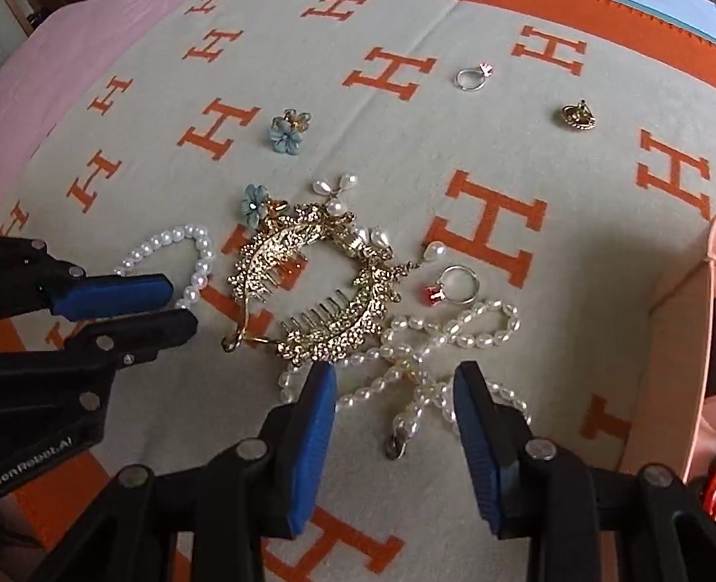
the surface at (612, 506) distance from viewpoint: 62 millimetres
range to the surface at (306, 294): 170 millimetres
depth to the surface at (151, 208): 213 millimetres
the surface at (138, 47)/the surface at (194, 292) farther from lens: The surface at (138, 47)
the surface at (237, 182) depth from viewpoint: 205 millimetres
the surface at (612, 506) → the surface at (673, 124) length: 219 millimetres
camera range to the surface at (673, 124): 167 millimetres
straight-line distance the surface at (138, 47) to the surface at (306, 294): 365 millimetres
